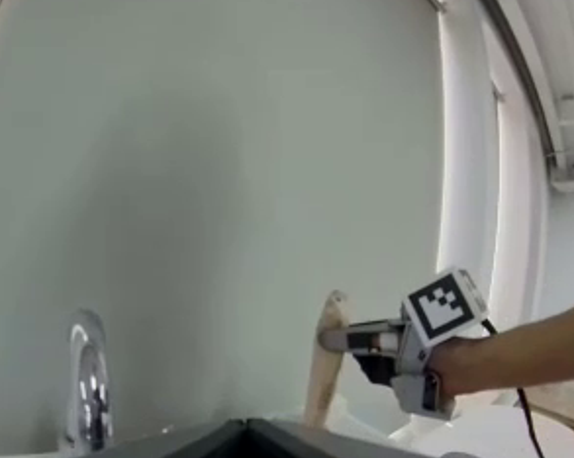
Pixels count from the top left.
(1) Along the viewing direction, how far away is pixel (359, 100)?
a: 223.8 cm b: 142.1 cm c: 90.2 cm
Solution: c
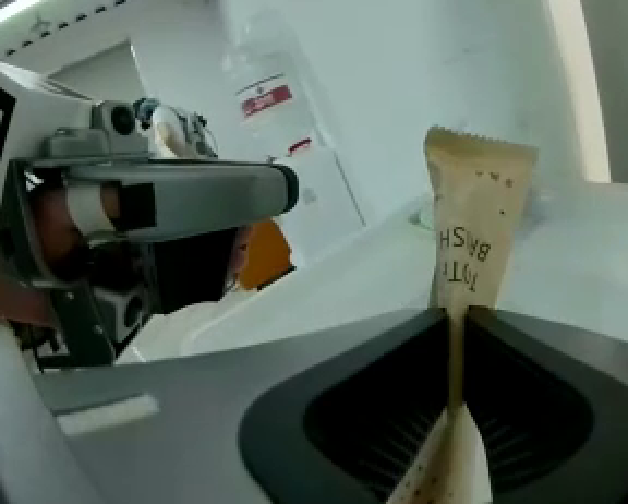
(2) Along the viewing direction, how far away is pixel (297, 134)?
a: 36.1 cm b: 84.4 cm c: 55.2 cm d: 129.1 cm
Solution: d
